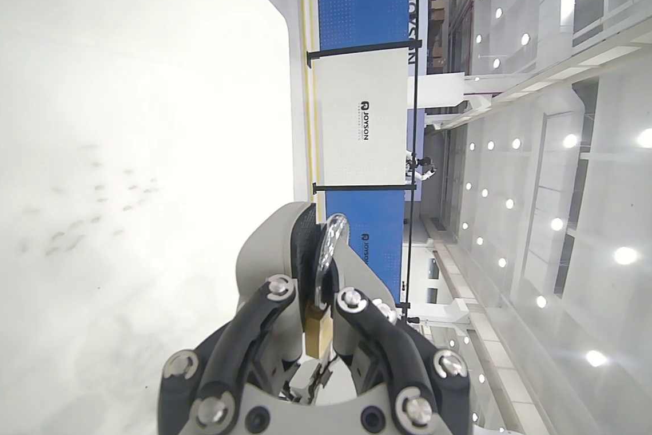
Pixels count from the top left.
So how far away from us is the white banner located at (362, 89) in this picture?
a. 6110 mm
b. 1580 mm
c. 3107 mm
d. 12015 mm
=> c
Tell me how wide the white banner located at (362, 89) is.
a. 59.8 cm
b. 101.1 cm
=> b
